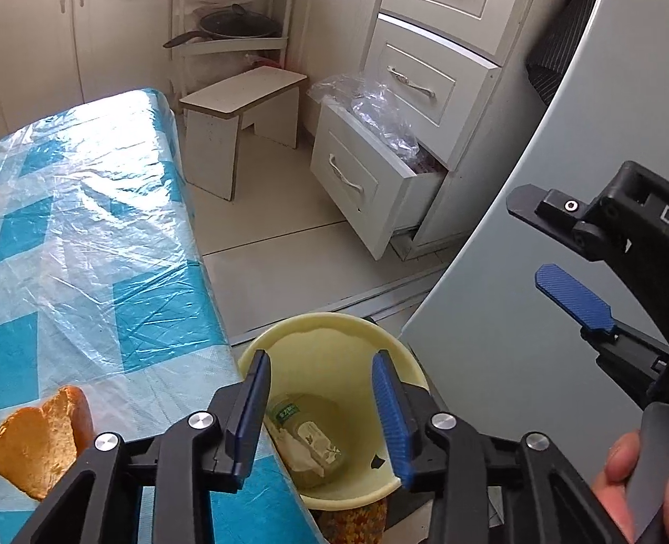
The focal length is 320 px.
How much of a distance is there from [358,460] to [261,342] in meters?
0.236

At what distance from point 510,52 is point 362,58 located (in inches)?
14.82

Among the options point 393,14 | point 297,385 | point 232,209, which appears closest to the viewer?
point 297,385

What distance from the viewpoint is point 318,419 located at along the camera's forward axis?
0.460 m

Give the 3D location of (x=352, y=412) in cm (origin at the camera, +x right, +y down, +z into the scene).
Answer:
(2.7, 20.5, 44.4)

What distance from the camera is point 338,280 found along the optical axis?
2.377 ft

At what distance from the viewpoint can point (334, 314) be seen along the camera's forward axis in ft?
1.212

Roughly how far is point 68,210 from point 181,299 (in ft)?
0.432

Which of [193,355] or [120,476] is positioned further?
[193,355]

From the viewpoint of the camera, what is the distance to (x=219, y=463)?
64 mm

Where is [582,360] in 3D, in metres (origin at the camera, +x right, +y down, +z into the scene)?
(0.275, 0.095, 0.271)

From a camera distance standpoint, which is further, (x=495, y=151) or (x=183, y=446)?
(x=495, y=151)

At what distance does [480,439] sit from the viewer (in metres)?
0.071

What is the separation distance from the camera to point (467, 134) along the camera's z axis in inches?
19.11

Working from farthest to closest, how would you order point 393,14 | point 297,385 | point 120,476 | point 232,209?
point 232,209 → point 393,14 → point 297,385 → point 120,476

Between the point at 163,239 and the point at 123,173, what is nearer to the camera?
the point at 163,239

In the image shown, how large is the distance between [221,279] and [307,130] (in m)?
0.591

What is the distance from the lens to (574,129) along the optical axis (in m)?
0.216

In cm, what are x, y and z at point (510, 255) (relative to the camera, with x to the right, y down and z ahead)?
(19.9, -1.9, 32.7)

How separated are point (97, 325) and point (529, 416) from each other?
0.468 meters

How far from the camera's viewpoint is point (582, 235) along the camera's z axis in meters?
0.092

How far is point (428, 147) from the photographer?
22.17 inches

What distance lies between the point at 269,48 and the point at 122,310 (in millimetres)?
1045
